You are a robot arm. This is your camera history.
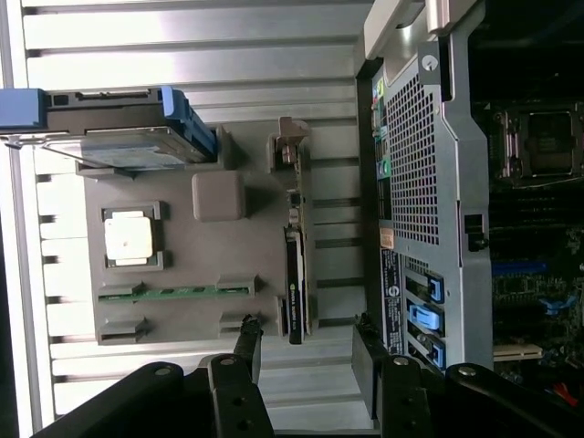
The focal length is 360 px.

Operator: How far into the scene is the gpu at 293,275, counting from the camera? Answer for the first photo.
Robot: 27.5 centimeters.
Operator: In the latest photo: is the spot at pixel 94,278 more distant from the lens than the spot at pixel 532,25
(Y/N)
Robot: Y.
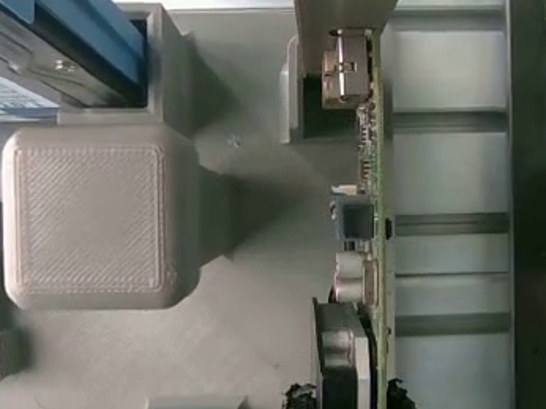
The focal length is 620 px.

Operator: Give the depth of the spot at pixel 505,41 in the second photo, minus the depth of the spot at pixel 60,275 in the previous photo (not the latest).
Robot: -12.2 centimeters.
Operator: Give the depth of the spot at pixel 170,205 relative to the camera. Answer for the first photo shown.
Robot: 34.4 centimeters.
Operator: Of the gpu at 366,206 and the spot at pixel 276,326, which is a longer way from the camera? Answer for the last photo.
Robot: The spot at pixel 276,326.
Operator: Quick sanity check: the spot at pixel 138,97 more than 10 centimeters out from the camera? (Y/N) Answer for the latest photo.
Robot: Y.
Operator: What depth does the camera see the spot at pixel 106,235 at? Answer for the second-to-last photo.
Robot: 32.7 centimeters.
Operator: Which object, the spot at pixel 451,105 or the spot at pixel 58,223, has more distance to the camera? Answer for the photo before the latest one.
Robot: The spot at pixel 58,223.
